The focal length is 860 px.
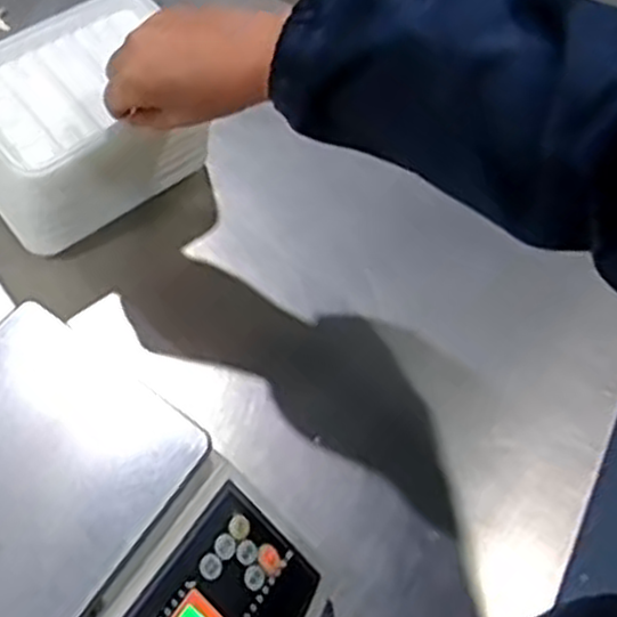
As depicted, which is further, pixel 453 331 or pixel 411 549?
pixel 453 331

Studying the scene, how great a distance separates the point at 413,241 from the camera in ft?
2.21

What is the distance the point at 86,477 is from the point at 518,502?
0.914ft

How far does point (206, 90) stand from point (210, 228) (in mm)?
187

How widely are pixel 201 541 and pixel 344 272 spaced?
9.67 inches

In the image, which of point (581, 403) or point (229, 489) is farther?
point (581, 403)

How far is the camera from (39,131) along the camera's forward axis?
1.769 ft

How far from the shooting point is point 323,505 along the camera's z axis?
0.56 m

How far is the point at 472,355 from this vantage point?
0.64m

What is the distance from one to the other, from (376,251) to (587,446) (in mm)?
192

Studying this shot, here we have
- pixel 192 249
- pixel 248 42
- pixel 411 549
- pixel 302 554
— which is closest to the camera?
pixel 248 42

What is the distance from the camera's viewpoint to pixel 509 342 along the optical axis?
0.65m

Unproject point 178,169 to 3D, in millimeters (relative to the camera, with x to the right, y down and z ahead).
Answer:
(-98, -105, 633)

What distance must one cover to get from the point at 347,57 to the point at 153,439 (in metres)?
0.23

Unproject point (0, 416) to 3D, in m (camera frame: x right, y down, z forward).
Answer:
(-0.168, 0.058, 0.468)

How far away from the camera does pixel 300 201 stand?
0.68 m

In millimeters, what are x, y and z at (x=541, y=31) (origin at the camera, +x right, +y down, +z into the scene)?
(106, -127, 389)

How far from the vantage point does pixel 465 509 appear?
58.5 centimetres

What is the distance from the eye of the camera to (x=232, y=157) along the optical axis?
0.69 metres

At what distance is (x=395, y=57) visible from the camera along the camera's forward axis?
15.76 inches

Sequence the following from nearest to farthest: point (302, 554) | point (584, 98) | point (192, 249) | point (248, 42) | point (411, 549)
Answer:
point (584, 98) → point (248, 42) → point (302, 554) → point (411, 549) → point (192, 249)

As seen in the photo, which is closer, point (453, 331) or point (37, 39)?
point (37, 39)

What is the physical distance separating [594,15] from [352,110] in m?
0.12
